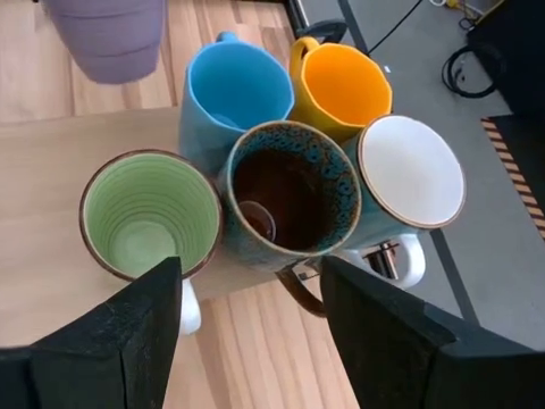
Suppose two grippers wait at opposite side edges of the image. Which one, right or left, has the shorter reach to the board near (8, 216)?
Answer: left
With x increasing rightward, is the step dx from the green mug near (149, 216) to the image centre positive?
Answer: yes
